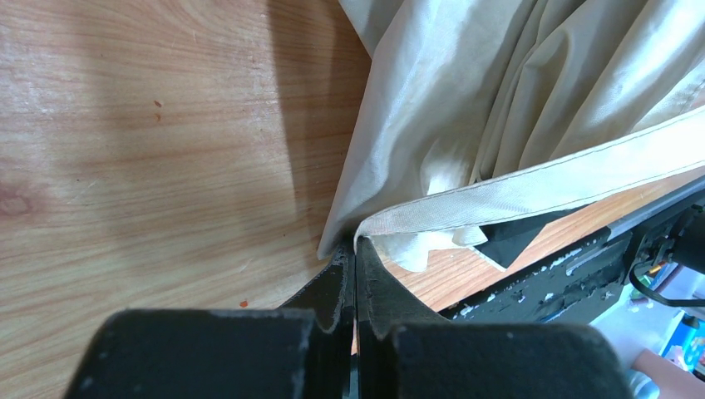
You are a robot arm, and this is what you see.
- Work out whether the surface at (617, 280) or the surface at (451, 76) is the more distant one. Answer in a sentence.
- Checking the surface at (617, 280) against the surface at (451, 76), the farther from the camera turns out to be the surface at (617, 280).
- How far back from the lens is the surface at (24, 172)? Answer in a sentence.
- Seen from the camera, the surface at (24, 172) lies at a depth of 87 mm.
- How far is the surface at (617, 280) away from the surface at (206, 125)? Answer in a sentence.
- The straight-line distance between the surface at (617, 280) and the surface at (206, 125) is 407 mm.
